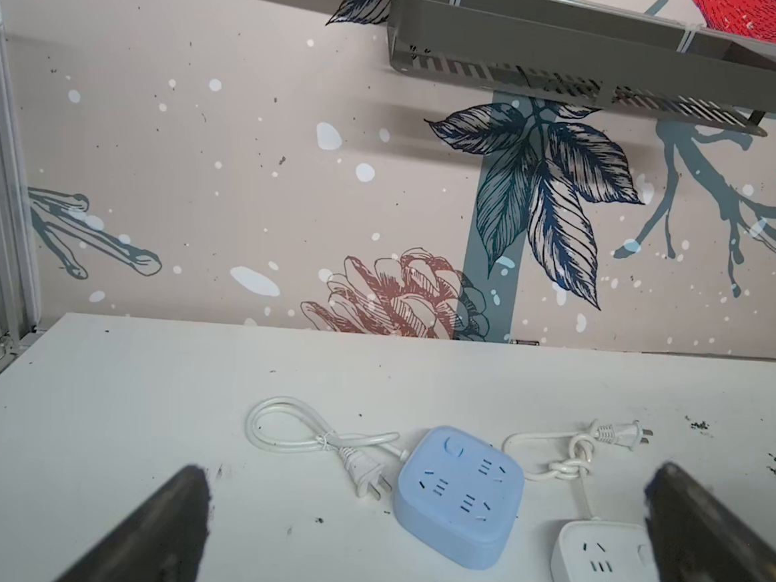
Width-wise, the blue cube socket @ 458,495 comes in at 9.8 centimetres.
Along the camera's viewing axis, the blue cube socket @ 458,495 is 37.2 centimetres out.
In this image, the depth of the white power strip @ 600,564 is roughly 33.8 centimetres.
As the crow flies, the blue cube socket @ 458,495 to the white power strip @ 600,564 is 11.4 centimetres.
